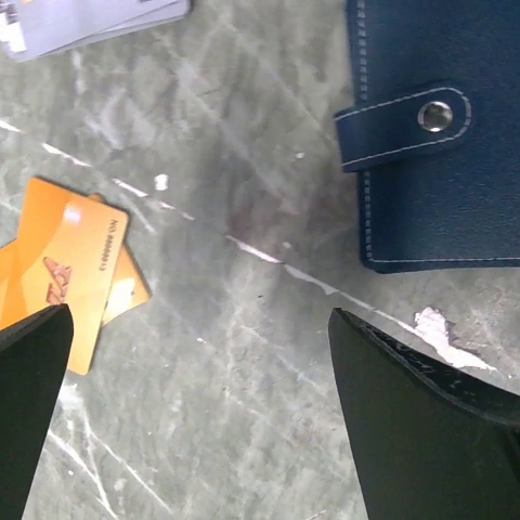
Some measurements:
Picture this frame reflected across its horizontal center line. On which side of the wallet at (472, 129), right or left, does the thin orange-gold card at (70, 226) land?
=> left
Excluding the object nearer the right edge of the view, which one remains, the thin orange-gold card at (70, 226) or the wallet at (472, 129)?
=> the thin orange-gold card
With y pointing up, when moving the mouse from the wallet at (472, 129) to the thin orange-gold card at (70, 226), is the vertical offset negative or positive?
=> negative
